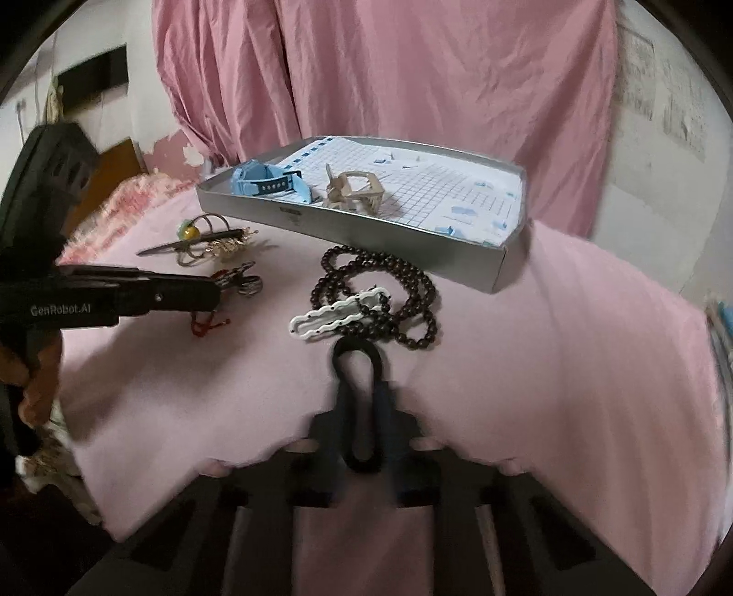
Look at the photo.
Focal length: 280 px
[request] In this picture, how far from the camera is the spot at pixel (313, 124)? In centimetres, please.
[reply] Approx. 69.3 centimeters.
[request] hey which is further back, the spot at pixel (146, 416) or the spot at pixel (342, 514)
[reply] The spot at pixel (146, 416).
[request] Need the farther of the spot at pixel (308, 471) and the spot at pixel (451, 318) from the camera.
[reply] The spot at pixel (451, 318).
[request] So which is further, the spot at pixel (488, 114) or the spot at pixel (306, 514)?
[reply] The spot at pixel (488, 114).
